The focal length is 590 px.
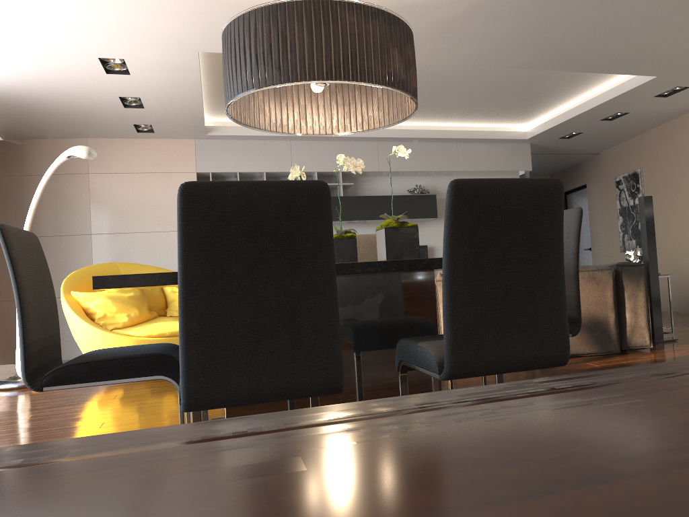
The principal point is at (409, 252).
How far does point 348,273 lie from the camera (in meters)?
1.98

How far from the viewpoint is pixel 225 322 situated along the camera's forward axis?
1474mm

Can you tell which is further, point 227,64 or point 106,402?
point 106,402

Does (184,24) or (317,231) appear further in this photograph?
(184,24)

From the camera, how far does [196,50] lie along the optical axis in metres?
4.48

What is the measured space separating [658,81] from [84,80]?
5.34 m

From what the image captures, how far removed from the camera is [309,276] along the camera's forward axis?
1.54m

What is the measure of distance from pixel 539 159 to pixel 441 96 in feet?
12.1

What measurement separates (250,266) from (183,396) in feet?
1.17

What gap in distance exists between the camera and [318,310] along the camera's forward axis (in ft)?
5.08

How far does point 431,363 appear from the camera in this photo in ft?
5.76

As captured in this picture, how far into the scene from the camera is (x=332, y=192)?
796cm

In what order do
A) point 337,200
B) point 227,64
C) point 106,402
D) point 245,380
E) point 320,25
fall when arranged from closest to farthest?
1. point 245,380
2. point 320,25
3. point 227,64
4. point 106,402
5. point 337,200

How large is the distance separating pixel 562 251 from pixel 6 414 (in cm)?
366

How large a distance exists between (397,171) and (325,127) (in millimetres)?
5136

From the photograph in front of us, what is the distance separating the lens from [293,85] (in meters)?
2.15

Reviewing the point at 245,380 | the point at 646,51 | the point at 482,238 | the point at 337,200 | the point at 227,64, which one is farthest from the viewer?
the point at 337,200

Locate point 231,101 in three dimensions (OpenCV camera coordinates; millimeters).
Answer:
(-684, -577, 2269)

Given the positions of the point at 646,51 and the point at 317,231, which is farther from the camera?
the point at 646,51

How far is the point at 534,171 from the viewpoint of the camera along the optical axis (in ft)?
36.5

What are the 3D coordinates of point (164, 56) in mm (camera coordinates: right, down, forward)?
(-1887, -1507, 4560)

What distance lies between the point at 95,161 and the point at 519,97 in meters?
4.94

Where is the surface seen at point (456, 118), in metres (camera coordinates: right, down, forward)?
(0.61, -1.73, 7.66)
